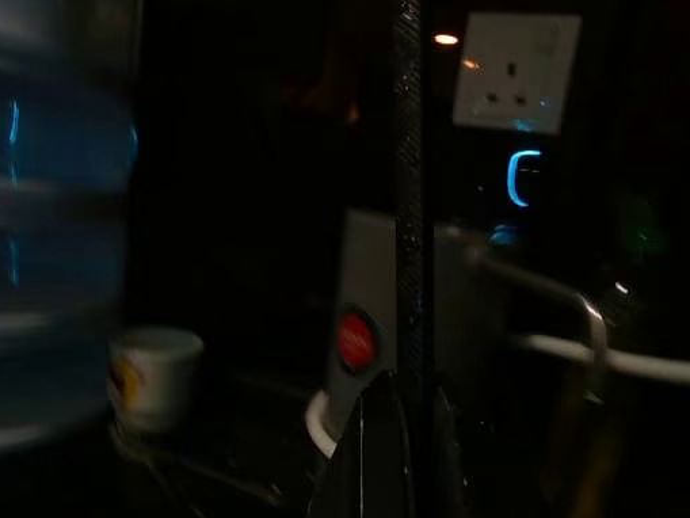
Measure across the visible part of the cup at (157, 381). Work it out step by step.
True span ≈ 7.0 cm
Edges: (111, 381), (193, 381)
Apparent span = 193 - 111 = 82 px
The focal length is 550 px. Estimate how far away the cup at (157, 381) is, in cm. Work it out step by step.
Distance = focal length × true span / apparent span = 550 × 7.0 / 82 = 47.0 cm
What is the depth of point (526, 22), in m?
0.431
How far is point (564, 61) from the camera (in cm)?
42.4
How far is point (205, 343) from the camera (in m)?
0.568
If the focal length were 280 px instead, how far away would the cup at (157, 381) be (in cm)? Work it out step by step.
Distance = focal length × true span / apparent span = 280 × 7.0 / 82 = 23.9 cm
